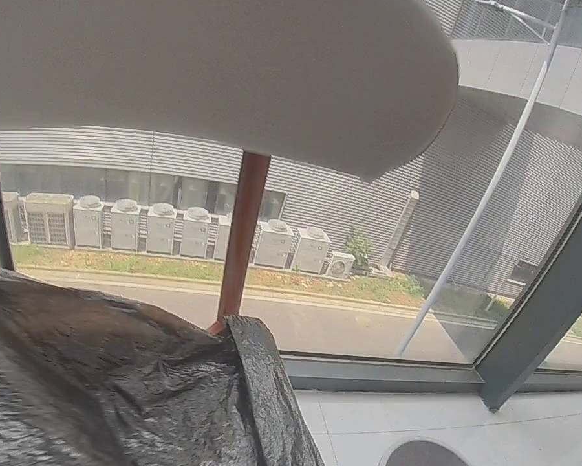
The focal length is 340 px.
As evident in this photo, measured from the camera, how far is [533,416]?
927mm

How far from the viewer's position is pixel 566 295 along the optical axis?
750 millimetres

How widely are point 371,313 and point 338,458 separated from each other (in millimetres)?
340

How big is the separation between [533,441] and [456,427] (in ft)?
1.128

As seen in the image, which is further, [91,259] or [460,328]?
[460,328]

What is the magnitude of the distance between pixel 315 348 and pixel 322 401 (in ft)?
0.447

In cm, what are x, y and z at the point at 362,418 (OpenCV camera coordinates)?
(18.6, 44.7, 73.5)

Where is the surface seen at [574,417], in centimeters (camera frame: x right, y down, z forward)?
(119.4, 64.8, 99.6)

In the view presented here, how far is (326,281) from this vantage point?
2.272 ft

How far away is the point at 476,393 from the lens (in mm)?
939

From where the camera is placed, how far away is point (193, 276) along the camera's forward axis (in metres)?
0.624

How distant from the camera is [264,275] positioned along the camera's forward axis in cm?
65.4

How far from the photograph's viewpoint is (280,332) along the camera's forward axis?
736mm

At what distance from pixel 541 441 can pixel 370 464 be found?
711 mm

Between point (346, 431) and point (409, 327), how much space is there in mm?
307

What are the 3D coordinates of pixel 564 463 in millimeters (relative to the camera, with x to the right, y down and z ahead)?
(944, 675, 753)

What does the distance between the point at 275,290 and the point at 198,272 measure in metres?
0.160

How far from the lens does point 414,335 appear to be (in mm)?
829

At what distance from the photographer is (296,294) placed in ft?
2.268

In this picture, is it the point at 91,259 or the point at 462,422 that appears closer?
the point at 91,259
